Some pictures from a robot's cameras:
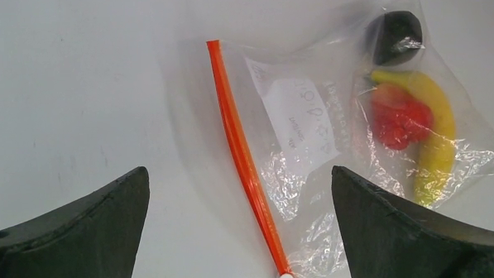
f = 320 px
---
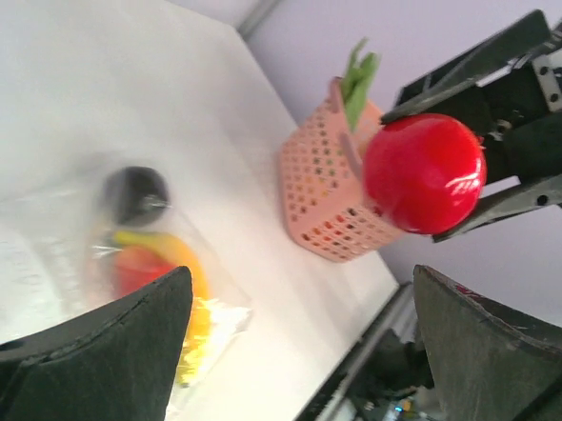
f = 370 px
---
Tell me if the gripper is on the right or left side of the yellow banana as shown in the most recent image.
right
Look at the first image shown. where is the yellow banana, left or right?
right
